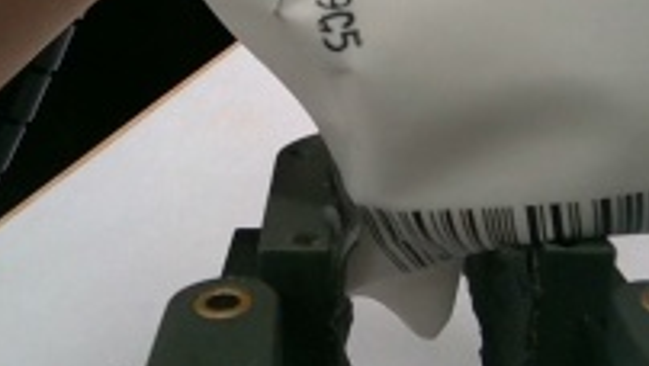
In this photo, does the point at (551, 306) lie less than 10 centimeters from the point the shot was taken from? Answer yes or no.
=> Yes.
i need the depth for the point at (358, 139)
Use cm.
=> 7.6 centimeters.
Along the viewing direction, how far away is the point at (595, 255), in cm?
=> 7.5 centimeters.
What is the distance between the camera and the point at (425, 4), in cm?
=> 6.8 centimeters.
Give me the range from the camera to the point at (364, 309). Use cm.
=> 25.3 centimeters.
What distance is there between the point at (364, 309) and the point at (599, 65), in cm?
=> 19.4 centimeters.
